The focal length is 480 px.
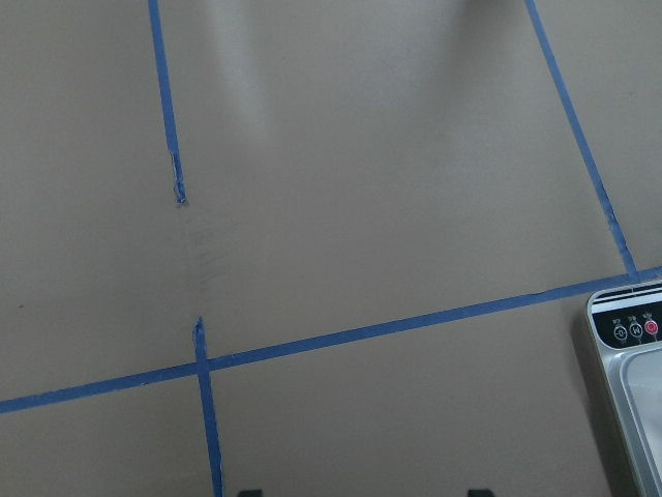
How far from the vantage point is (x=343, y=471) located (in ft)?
1.282

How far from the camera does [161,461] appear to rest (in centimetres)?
38.4

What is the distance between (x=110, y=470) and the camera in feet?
1.248

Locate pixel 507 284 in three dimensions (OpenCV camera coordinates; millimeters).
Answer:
(161, 30, 441)

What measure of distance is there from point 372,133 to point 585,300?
0.831 ft

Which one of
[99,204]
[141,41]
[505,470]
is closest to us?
[505,470]

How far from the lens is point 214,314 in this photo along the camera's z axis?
1.371ft

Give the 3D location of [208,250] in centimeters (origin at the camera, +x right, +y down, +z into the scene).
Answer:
(-11.1, -0.1, 43.2)

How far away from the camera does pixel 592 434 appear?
1.345 feet

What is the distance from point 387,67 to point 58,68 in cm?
32.6

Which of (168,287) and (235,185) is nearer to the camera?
(168,287)

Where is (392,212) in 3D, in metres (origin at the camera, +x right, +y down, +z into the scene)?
(0.057, -0.036, 0.452)

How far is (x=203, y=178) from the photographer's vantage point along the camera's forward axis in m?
0.450

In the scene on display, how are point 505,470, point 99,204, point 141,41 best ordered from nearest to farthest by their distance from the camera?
point 505,470 < point 99,204 < point 141,41

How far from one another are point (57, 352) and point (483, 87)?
47.0 centimetres

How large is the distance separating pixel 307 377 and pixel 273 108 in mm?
258

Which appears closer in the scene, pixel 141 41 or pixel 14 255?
pixel 14 255

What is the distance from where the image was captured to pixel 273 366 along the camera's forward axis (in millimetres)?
409

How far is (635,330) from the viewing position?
41.6 cm

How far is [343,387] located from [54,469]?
238mm

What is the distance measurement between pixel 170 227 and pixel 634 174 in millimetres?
453

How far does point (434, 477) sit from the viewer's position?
0.394 metres
